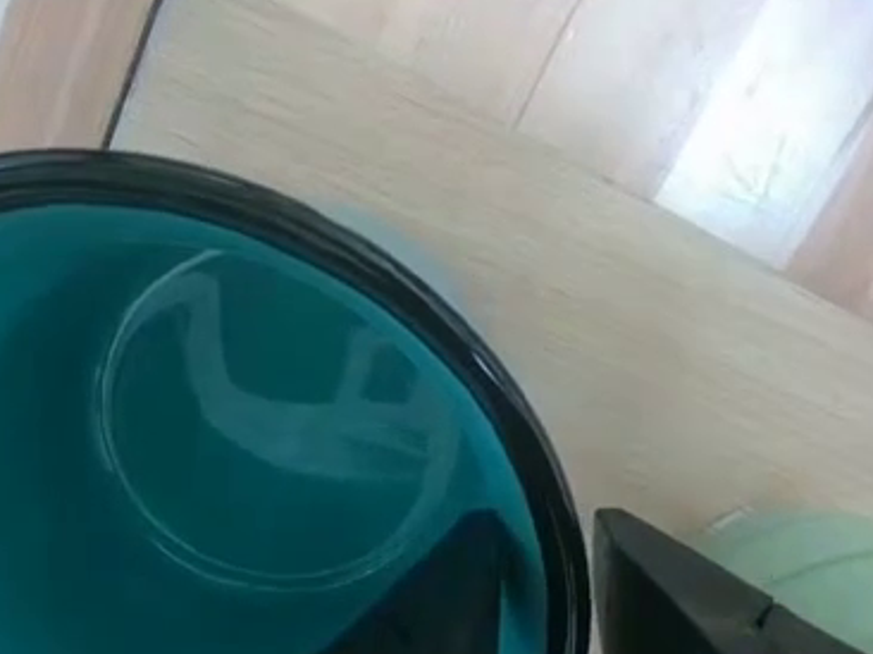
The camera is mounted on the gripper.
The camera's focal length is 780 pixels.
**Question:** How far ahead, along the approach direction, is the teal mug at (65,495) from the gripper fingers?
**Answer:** 3.3 centimeters from the fingertips.

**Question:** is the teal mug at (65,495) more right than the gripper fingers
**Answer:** No

